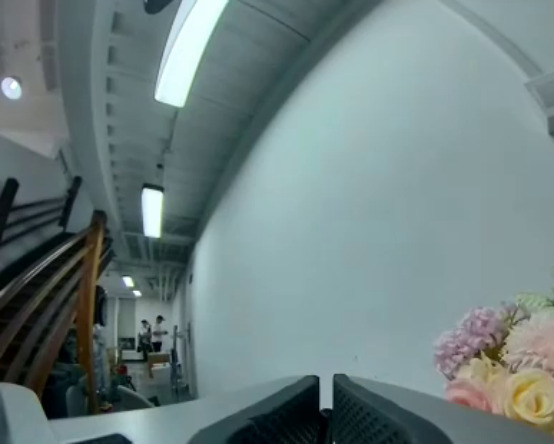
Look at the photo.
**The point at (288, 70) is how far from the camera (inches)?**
Depth: 53.2 inches.

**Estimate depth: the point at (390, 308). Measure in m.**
The point at (390, 308) sits about 0.375 metres away.

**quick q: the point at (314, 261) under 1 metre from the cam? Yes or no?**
yes

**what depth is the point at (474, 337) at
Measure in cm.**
Estimated at 12.2 centimetres.

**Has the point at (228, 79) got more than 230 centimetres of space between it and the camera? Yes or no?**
no

